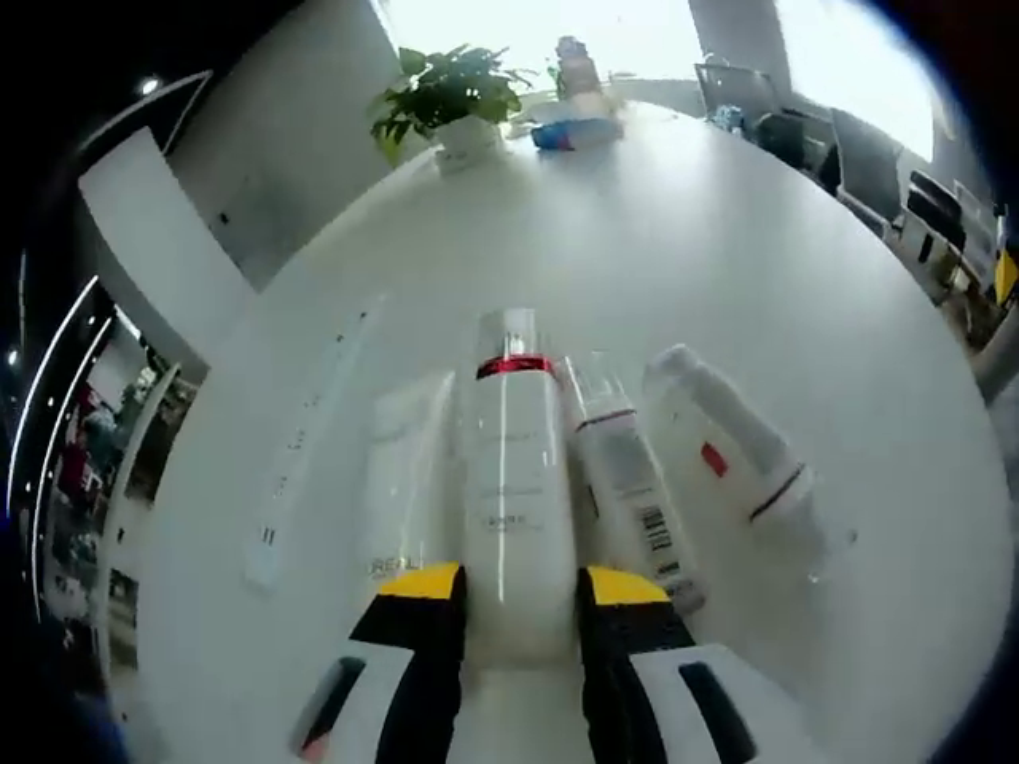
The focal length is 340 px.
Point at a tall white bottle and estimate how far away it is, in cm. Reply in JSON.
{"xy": [518, 529], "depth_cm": 10.1}
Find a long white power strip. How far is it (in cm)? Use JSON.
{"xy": [330, 373], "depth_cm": 27.5}
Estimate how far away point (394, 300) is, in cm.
30.9
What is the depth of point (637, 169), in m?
0.354
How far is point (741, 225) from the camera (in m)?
0.229
